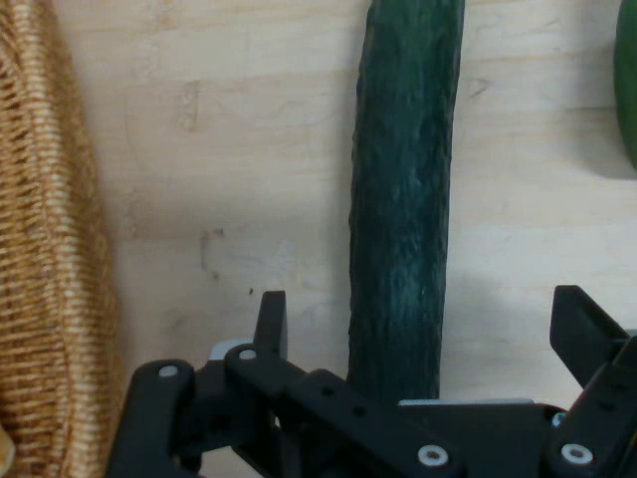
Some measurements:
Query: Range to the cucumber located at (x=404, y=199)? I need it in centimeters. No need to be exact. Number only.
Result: 21
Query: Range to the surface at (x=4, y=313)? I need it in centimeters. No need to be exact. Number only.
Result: 26
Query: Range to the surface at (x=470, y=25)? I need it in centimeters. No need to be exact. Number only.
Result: 26
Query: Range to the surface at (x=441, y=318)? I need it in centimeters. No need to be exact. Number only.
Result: 22
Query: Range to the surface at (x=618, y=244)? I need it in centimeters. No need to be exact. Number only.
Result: 24
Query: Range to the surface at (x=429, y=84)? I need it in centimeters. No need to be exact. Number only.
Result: 22
